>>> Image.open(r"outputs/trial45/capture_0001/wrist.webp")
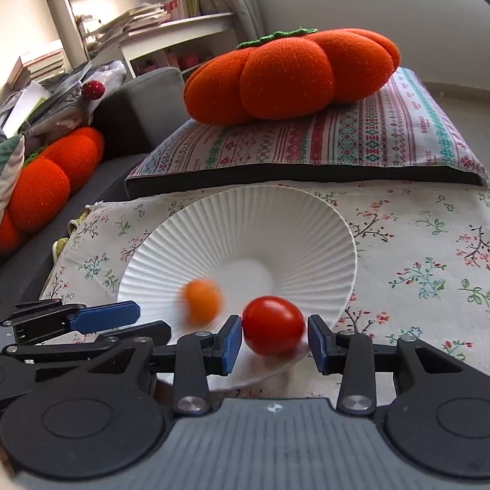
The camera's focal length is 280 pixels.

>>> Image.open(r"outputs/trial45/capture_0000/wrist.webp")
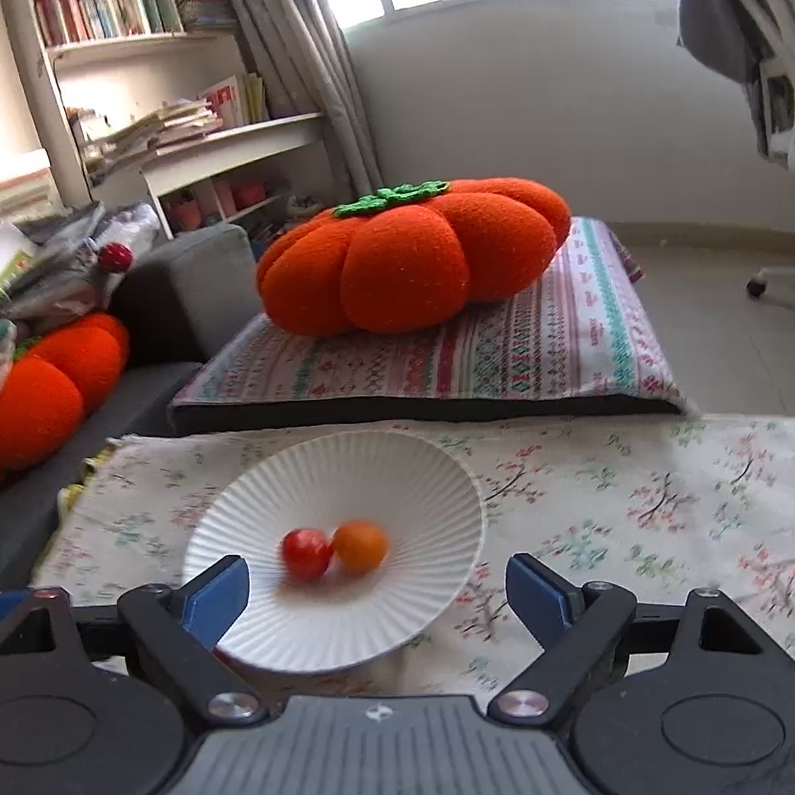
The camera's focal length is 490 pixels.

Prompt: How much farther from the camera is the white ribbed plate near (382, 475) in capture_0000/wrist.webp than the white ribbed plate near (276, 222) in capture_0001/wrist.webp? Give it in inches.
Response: 4.2 inches.

